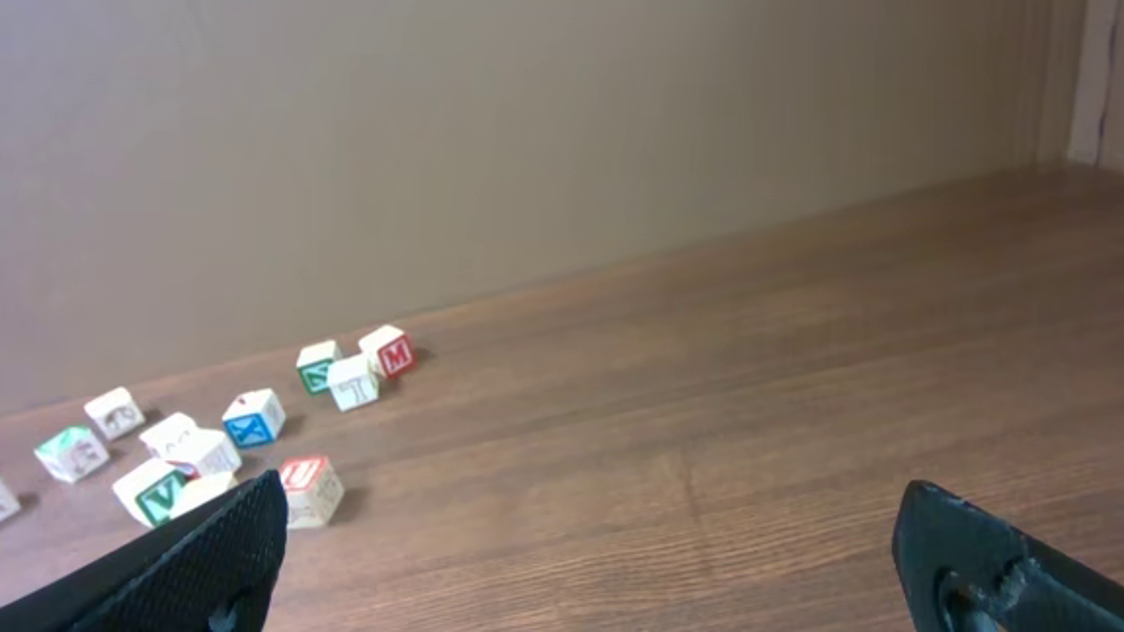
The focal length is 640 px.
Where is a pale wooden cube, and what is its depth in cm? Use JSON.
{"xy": [71, 453], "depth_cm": 49.1}
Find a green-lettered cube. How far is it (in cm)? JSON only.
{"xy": [317, 355], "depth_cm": 53.5}
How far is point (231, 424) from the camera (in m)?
0.474
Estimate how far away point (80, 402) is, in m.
0.619
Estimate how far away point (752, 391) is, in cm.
41.6
